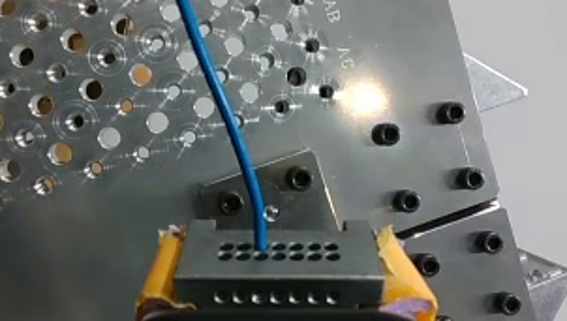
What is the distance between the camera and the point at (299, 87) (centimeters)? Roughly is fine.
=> About 24 cm.
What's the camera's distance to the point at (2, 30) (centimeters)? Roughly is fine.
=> About 21 cm.
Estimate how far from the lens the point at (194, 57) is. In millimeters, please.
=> About 228 mm.
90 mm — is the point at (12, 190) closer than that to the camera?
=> No.
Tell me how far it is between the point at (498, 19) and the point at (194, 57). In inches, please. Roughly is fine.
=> About 6 in.
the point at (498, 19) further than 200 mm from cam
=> Yes.
